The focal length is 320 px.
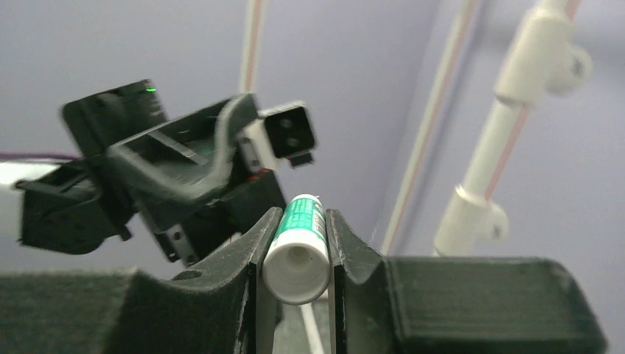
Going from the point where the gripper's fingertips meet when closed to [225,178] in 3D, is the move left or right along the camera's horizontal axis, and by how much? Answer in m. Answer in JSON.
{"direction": "left", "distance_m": 0.039}

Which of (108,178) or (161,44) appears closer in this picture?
(108,178)

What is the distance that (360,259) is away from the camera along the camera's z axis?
0.086 metres

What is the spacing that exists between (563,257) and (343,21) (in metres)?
0.563

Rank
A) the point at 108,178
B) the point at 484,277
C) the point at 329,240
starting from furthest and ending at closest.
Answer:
the point at 108,178 > the point at 329,240 > the point at 484,277

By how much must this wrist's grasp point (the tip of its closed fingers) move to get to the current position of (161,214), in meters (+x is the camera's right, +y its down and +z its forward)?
(-0.090, 0.005, 0.044)

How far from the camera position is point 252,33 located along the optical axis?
0.515 metres

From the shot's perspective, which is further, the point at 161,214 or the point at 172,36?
the point at 172,36

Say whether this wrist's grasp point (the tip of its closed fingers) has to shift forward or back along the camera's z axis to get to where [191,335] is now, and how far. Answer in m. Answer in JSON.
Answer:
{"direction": "back", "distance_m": 0.099}

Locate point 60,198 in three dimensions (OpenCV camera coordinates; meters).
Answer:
(-0.202, 0.018, 0.249)

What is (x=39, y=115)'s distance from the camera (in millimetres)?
544

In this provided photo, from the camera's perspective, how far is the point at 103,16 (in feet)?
1.727

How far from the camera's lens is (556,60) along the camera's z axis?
0.237m

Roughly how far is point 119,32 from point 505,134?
0.604 m

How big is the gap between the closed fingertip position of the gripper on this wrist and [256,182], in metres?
0.107

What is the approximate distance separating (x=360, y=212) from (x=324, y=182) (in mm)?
151

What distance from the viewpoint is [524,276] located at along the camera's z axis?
33mm

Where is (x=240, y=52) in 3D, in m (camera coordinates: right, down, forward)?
(-0.148, -0.233, 0.605)

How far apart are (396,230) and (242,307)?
29.25 inches

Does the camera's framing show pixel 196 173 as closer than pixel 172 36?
Yes

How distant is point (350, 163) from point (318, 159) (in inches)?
3.39

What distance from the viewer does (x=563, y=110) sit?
47.2 cm

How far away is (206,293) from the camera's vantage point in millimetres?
48

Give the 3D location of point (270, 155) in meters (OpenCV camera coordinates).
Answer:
(-0.042, -0.018, 0.281)

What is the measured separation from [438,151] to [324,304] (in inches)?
17.95

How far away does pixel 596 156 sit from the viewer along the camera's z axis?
17.04 inches

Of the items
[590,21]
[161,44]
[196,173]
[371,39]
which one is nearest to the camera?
[196,173]
